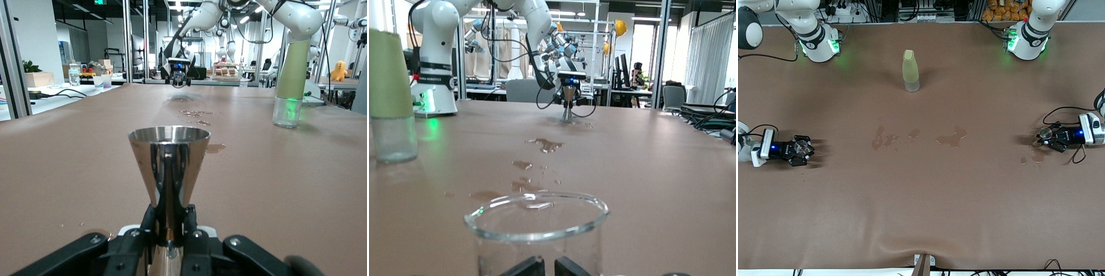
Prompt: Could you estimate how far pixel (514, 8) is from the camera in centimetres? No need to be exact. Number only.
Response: 124

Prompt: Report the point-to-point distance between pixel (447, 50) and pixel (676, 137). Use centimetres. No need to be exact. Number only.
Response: 86

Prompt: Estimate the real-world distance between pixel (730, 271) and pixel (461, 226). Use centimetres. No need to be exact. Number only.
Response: 29

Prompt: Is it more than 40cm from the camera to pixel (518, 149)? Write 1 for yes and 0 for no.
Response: 1

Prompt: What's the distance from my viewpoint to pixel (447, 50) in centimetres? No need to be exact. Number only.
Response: 109

